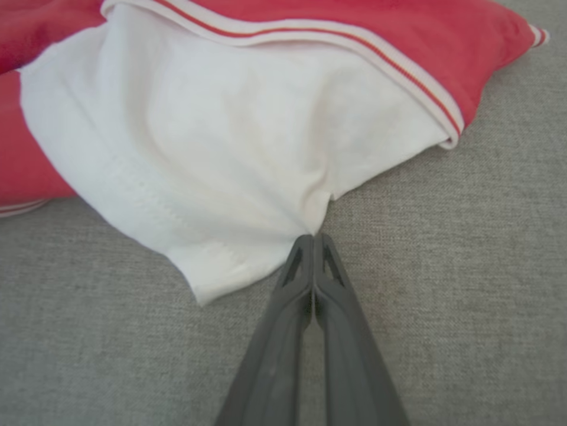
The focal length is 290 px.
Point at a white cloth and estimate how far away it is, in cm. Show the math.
Pixel: (208, 136)
Endpoints: (96, 208), (314, 43)
Size in the image = sqrt((314 - 96)^2 + (208 - 43)^2) = 273 px
True size ≈ 10.2 cm
Depth = focal length * true size / size in the image = 290 * 10.2 / 273 = 10.8 cm
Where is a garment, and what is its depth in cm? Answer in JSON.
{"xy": [211, 111], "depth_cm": 10.2}
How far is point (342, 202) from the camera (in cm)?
11.6
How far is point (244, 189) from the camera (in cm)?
10.4
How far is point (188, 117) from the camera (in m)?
0.10
